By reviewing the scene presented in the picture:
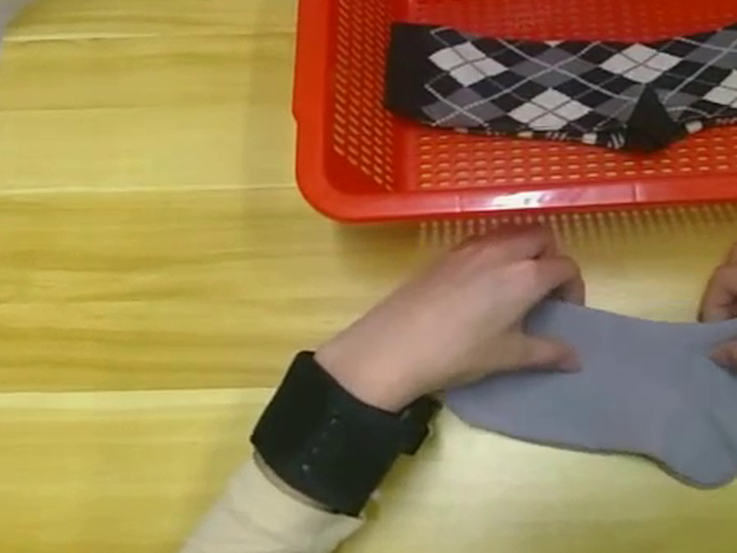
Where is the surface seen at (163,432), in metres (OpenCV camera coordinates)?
(-0.115, 0.097, 0.525)

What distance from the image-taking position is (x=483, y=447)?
48.3 cm

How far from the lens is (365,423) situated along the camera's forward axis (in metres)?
0.392

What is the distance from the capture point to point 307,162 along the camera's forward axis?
1.437 feet

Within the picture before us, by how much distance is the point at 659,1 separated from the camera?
53.8cm

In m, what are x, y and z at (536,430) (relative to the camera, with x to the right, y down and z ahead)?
(0.096, 0.096, 0.476)

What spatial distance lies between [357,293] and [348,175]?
0.097 meters

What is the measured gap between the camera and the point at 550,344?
1.474 ft

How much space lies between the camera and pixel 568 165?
51.7 cm

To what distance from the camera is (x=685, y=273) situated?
1.596 ft

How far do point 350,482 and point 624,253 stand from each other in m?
0.216

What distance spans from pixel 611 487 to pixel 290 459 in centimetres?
18.7

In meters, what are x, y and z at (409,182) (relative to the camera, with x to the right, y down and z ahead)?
(0.026, -0.067, 0.531)

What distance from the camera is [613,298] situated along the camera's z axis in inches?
19.30

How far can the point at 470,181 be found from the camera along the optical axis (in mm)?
531
